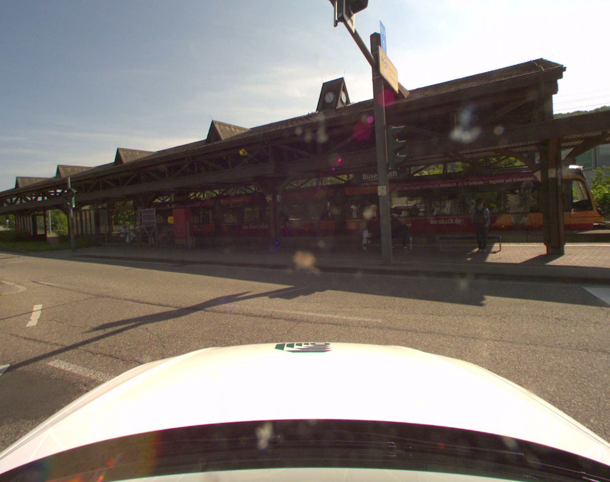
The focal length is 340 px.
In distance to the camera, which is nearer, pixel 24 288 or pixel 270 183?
pixel 24 288

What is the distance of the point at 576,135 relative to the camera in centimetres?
870

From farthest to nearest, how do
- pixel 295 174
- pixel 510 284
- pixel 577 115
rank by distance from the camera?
pixel 295 174, pixel 577 115, pixel 510 284

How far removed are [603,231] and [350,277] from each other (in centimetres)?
1318

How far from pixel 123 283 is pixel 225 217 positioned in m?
19.4

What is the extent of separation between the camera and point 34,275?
1027 centimetres

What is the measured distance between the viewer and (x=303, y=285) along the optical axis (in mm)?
7507

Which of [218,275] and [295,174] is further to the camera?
[295,174]

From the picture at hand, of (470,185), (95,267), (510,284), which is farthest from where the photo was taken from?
(470,185)

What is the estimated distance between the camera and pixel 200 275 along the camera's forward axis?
30.4 ft

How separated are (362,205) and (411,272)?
13.2 metres

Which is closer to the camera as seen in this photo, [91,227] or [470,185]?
[470,185]

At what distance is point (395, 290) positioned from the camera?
6.72 m

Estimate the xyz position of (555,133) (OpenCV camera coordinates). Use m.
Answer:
(6.13, -2.62, 8.21)

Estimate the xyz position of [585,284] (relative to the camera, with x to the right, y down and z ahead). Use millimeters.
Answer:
(5410, 807, 6717)

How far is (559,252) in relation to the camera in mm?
9845

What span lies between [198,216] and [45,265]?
66.2 ft

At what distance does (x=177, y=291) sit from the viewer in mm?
7309

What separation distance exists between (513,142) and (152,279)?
10091mm

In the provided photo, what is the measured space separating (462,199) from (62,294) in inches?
701

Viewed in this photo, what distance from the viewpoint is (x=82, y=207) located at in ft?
86.7

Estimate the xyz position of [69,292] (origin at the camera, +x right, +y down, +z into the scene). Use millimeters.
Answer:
(-5243, 1115, 7471)

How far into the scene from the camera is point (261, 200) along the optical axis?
25169 millimetres
